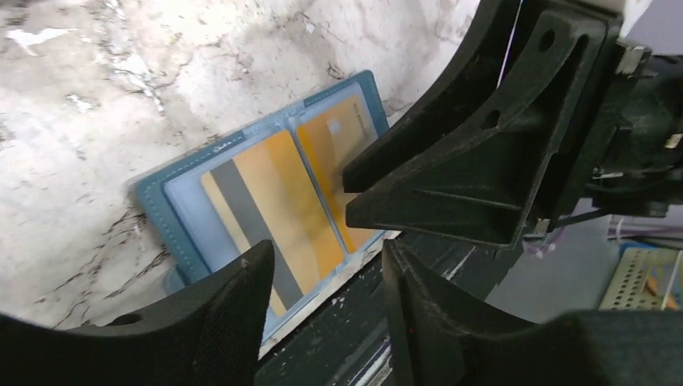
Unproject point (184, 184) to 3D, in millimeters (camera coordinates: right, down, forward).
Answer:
(-70, -4, 171)

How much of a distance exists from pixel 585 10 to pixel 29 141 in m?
0.213

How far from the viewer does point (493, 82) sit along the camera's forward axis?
0.190 meters

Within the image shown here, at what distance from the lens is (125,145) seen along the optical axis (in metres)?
0.162

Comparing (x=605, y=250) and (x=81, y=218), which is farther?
(x=605, y=250)

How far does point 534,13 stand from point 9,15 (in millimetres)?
202

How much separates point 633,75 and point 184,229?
186mm

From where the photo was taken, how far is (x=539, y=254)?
17.10 inches

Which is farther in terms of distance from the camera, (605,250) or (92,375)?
(605,250)

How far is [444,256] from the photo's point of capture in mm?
320

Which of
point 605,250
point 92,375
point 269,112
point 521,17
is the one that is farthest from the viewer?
point 605,250

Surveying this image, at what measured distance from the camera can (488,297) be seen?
1.221ft

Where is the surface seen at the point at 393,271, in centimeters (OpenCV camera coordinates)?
(1.6, 2.4, 11.5)

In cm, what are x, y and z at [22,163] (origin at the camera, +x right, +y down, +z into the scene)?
(-11.6, -1.1, 13.9)

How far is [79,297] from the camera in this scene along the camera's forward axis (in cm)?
15.2

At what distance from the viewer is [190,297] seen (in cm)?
8.7

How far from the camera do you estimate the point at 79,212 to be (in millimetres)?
151

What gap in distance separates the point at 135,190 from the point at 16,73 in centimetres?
5.7

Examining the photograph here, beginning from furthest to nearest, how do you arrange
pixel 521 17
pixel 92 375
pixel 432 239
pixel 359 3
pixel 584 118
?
pixel 432 239 > pixel 359 3 > pixel 521 17 > pixel 584 118 > pixel 92 375

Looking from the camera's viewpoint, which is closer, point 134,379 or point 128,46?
point 134,379

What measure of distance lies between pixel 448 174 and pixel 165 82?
132 mm

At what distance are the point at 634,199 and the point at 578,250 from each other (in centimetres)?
25.9

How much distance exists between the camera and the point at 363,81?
0.793ft
